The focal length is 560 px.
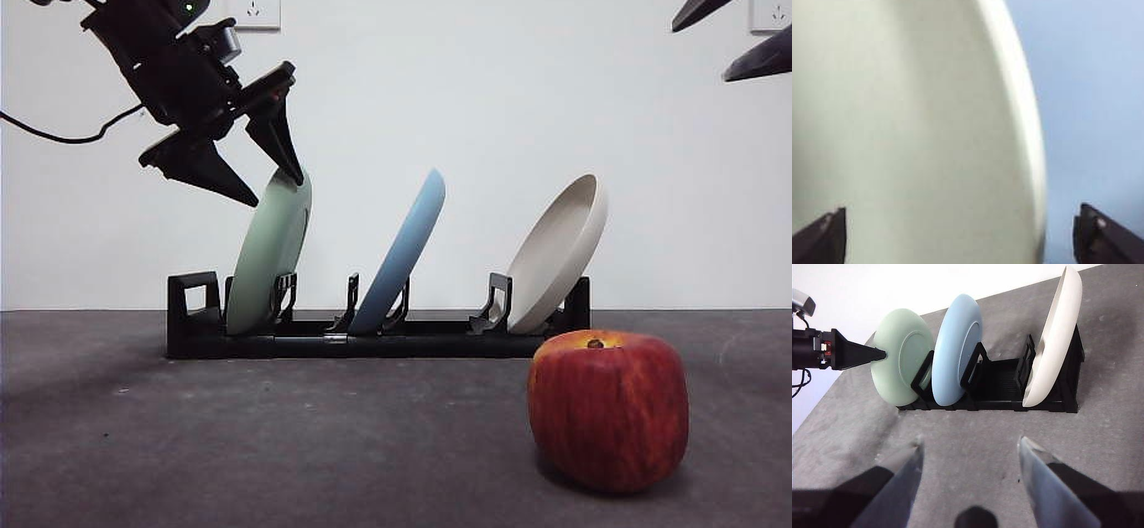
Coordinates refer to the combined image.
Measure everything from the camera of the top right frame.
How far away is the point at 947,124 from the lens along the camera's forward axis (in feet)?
0.506

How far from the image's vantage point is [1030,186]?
0.128 m

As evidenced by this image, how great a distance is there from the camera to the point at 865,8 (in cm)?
17.1

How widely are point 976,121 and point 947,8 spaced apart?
0.099 ft

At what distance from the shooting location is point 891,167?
0.177 m

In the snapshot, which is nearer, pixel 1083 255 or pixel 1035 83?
pixel 1083 255

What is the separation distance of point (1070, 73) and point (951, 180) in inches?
5.39

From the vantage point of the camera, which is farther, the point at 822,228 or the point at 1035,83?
the point at 1035,83

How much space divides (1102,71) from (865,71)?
0.129 meters

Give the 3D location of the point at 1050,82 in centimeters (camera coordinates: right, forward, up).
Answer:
(4.1, 28.1, 2.5)

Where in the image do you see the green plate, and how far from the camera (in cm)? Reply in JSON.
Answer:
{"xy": [830, 61], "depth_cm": 18.7}

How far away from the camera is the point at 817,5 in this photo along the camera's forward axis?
7.25 inches

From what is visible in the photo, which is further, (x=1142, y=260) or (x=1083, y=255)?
(x=1083, y=255)

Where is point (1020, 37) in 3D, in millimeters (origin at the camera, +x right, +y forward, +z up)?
(27, 286, 48)

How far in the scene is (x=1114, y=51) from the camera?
0.259m

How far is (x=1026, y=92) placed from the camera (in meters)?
0.126

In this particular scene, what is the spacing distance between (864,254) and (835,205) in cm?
2.2

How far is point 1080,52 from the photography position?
27.0cm
